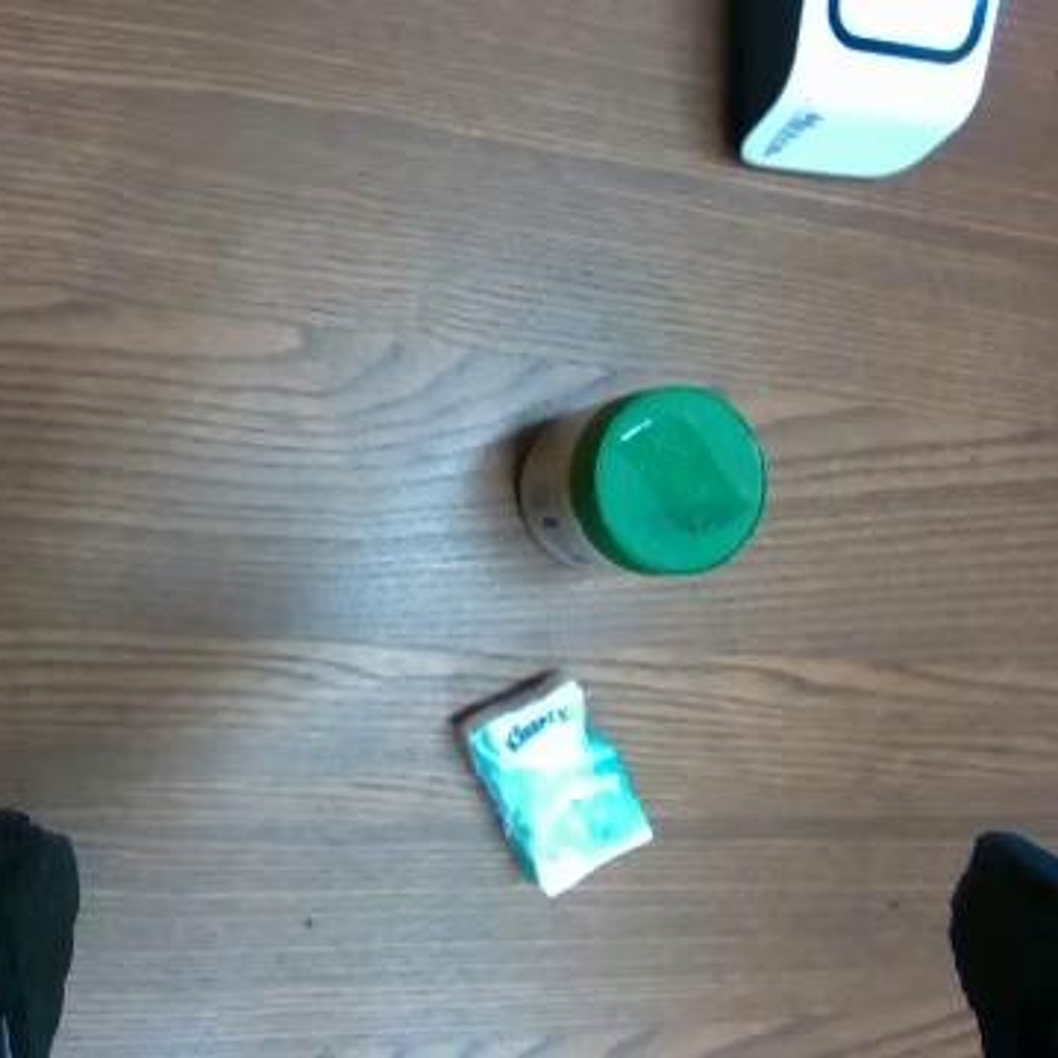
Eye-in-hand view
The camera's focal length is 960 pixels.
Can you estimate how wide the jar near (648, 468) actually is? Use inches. 2.4
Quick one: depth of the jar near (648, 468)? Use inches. 12.6
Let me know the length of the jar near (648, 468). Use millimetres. 93
